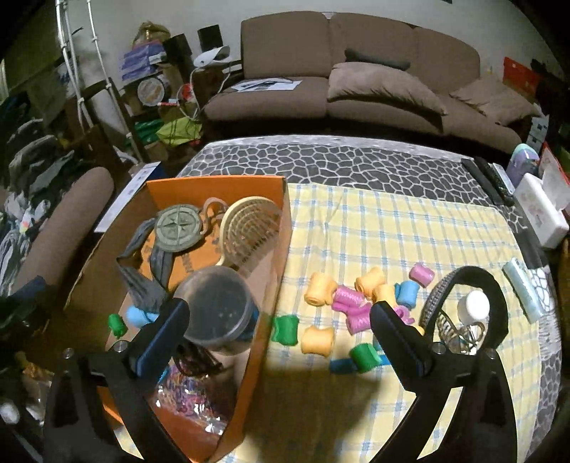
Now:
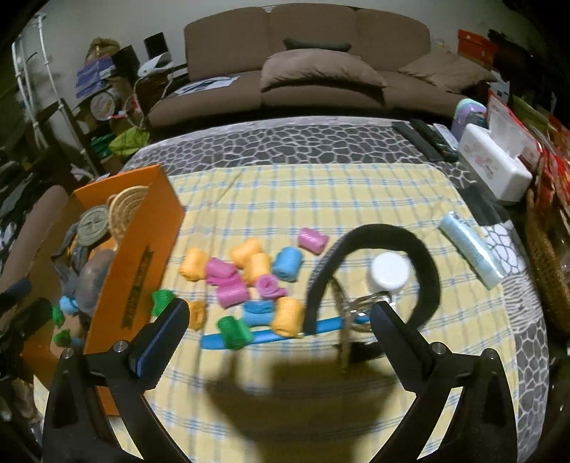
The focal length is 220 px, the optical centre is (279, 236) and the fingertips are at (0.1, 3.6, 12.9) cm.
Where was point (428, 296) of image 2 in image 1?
[498, 327]
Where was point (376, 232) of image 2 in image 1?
[477, 274]
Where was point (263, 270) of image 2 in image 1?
[392, 301]
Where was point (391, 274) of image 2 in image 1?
[480, 308]
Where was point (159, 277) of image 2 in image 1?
[274, 299]
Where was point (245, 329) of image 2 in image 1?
[375, 354]
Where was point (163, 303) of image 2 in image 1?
[288, 329]
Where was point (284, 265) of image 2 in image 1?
[407, 297]
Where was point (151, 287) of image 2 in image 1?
[270, 310]
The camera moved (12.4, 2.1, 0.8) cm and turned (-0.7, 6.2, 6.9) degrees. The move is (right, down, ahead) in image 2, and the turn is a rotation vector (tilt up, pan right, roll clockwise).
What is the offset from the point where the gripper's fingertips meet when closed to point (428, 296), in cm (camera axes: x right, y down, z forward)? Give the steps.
In image 1: (498, 327)
Lens distortion: too large to triangulate
Depth by eye ≈ 17.5 cm
Right of the camera ≈ 14.7 cm
Down from the camera ≈ 5.9 cm
From the fingertips = (right, down, depth) - fingertips = (14.7, 5.9, 17.5) - (0.1, 3.6, 12.9) = (14.6, 2.3, 4.6) cm
Is that point where the fingertips would close? no
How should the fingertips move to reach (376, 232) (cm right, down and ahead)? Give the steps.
In image 1: (477, 274)
Lens distortion: too large to triangulate
Depth by eye ≈ 22.1 cm
Right of the camera ≈ 10.4 cm
Down from the camera ≈ -0.5 cm
From the fingertips = (right, down, depth) - fingertips = (10.4, -0.5, 22.1) - (0.1, 3.6, 12.9) = (10.3, -4.1, 9.2) cm
Is that point where the fingertips would close? no
